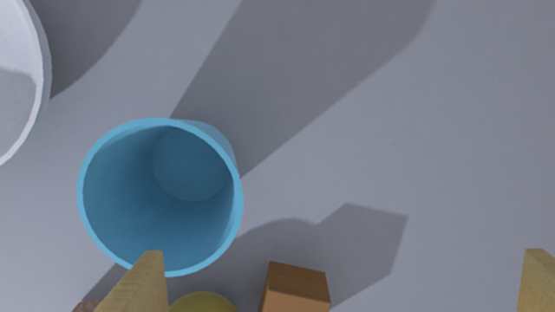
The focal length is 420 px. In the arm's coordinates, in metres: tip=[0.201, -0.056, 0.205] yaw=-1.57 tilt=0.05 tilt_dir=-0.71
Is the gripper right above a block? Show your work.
Block: pixel (294, 289)
Spot straight below the gripper: (303, 143)
Gap right in the image ≈ -0.008 m
Gap up in the image ≈ -0.086 m
Image right, in the arm's axes = (cos(yaw), sin(yaw)) = (cos(-1.57), sin(-1.57)) = (0.001, -1.000)
Image up, in the arm's axes = (-sin(yaw), cos(yaw)) = (1.000, 0.001)
Move = gap right × image right + gap up × image up = -0.008 × (0.001, -1.000) + (-0.086) × (1.000, 0.001) = (-0.086, 0.008) m
New position = tip + move = (0.201, -0.056) + (-0.086, 0.008) = (0.115, -0.048) m
Distance to move = √((-0.086)² + 0.008²) = 0.086 m
Lined up (within 0.02 m)? 0.086 ≥ 0.02, so no
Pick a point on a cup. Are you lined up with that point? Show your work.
Cup: pixel (161, 193)
Spot straight below the gripper: (303, 143)
Gap right in the image ≈ -0.093 m
Gap up in the image ≈ -0.029 m
Image right, in the arm's axes = (cos(yaw), sin(yaw)) = (cos(-1.57), sin(-1.57)) = (0.001, -1.000)
Image up, in the arm's axes = (-sin(yaw), cos(yaw)) = (1.000, 0.001)
Move = gap right × image right + gap up × image up = -0.093 × (0.001, -1.000) + (-0.029) × (1.000, 0.001) = (-0.029, 0.093) m
New position = tip + move = (0.201, -0.056) + (-0.029, 0.093) = (0.172, 0.037) m
Distance to move = √((-0.029)² + 0.093²) = 0.097 m
Lined up (within 0.02 m)? 0.097 ≥ 0.02, so no
